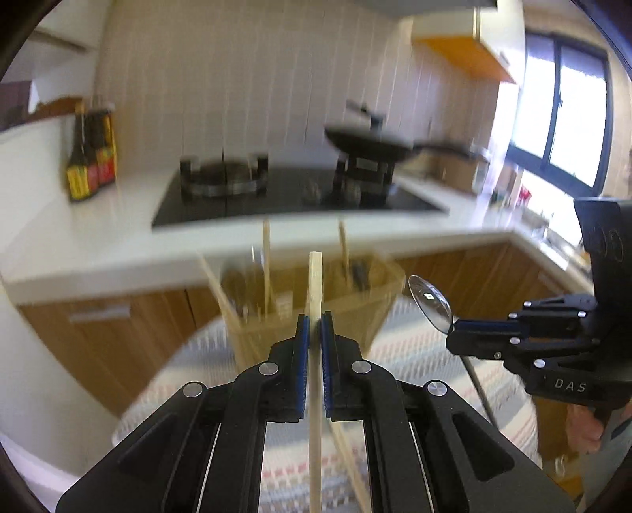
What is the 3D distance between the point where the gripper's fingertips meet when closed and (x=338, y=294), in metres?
0.156

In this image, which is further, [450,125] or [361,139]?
[450,125]

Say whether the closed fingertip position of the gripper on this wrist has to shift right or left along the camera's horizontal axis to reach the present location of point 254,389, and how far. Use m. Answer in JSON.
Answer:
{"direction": "left", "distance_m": 0.019}

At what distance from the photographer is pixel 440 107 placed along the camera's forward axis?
0.940 m

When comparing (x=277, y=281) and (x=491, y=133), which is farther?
(x=491, y=133)

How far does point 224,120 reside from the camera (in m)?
0.676

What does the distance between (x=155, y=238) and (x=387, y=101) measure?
3.304 feet

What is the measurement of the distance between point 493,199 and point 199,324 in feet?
3.937

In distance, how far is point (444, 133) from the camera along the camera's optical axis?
1.046 meters

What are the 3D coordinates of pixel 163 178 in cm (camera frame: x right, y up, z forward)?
(-43.2, 23.5, 56.1)

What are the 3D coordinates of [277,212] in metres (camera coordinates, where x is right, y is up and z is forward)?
(-0.069, 0.089, 0.428)

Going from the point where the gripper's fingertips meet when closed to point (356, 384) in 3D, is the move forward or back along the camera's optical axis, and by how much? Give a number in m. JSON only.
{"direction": "back", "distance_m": 0.059}

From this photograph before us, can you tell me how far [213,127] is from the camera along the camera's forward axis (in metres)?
0.673

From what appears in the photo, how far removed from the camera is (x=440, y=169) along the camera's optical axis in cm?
100.4

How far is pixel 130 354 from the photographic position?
13.72 inches

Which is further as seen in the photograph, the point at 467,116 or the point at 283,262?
the point at 467,116

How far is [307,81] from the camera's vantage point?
2.286ft

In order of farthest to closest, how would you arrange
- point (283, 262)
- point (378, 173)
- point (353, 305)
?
1. point (378, 173)
2. point (283, 262)
3. point (353, 305)

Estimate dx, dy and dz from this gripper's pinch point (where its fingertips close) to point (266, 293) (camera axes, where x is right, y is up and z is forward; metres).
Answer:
(-0.049, 0.003, 0.106)

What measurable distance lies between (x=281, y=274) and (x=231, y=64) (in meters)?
0.768

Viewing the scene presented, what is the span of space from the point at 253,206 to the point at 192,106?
52.1 centimetres

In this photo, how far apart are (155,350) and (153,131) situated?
0.681m

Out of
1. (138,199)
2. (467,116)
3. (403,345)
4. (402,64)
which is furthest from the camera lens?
(467,116)

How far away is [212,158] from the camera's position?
0.734 meters

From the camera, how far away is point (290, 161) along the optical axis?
0.808m

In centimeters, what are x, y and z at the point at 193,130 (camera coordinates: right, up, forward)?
(-40.8, 43.8, 64.9)

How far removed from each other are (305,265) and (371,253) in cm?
8.4
